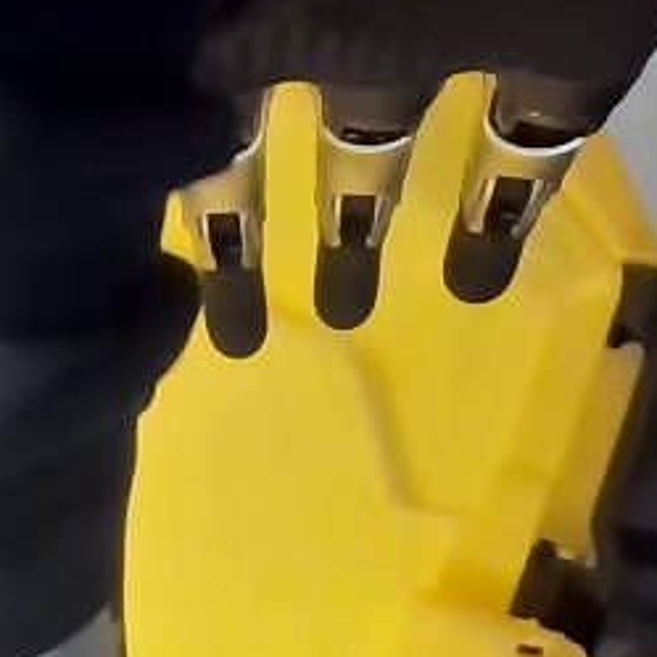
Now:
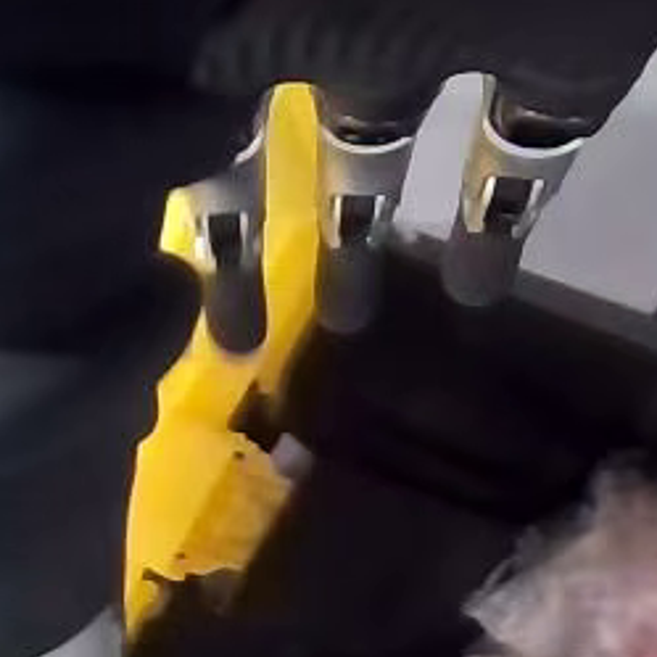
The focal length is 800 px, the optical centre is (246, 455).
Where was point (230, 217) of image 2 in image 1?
on the gripper
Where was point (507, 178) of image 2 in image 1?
on the gripper
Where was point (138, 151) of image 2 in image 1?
on the gripper
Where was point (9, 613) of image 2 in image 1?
on the gripper
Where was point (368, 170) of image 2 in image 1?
on the gripper
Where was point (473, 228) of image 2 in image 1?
on the gripper
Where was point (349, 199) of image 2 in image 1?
on the gripper
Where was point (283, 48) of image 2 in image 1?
on the gripper
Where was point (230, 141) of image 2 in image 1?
on the gripper
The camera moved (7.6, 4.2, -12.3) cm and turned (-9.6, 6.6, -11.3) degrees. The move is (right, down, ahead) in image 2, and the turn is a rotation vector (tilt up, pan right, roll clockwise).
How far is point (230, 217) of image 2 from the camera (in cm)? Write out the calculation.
Same point in image 1: it moves with the camera, so can't triangulate
Depth ~ 14.0 cm
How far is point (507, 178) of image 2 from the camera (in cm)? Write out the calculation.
Same point in image 1: it moves with the camera, so can't triangulate
Depth ~ 13.0 cm
